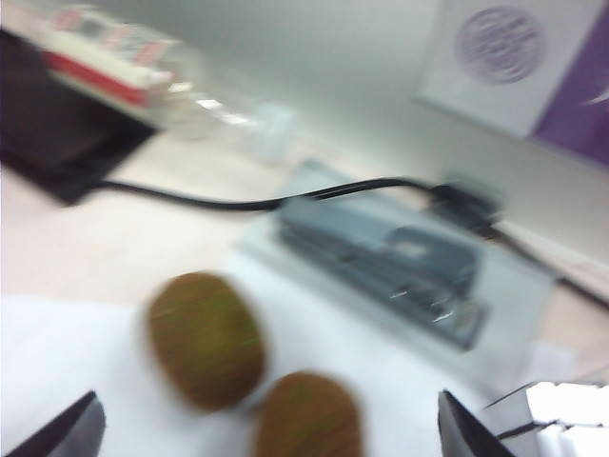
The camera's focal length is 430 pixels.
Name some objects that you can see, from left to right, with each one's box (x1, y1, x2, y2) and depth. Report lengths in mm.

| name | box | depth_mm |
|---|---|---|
| white paper sheet | [2, 254, 488, 457] | 250 |
| clear plastic bottle | [3, 0, 295, 160] | 290 |
| brown kiwi fruit | [147, 273, 265, 410] | 203 |
| brown kiwi fruit | [254, 372, 363, 457] | 180 |
| gray hole punch | [279, 198, 485, 349] | 223 |
| purple and white card | [421, 0, 609, 167] | 196 |

